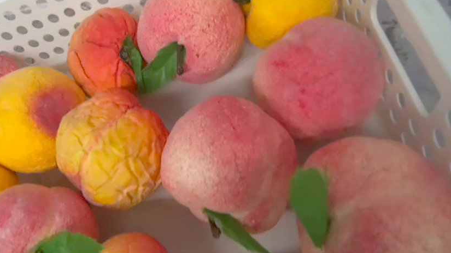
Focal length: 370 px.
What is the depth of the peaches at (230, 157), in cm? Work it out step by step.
Real span ~ 5.7 cm
Edges: (217, 211), (245, 99)
Span in the image = sqrt((245 - 217)**2 + (211 - 99)**2) = 115 px
Distance = focal length * real span / span in the image = 370 * 5.7 / 115 = 18.3 cm
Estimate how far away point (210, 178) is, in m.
0.175
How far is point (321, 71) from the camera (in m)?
0.187
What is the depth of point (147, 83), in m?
0.261
